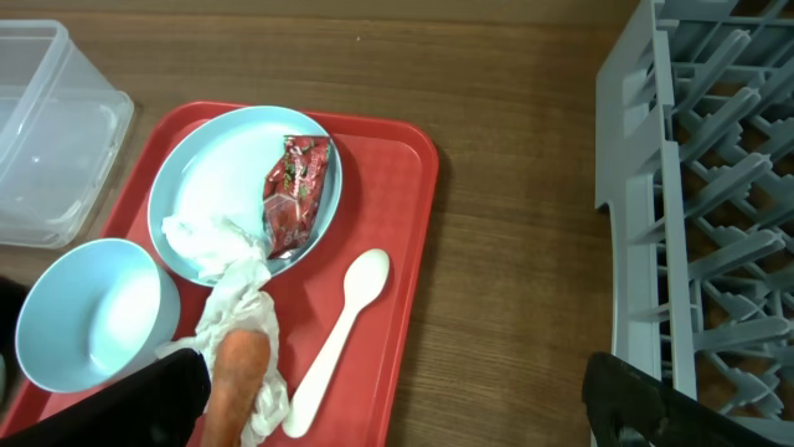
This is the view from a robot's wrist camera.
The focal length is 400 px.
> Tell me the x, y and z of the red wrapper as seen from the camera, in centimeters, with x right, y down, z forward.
(-8.7, -4.0, 36.4)
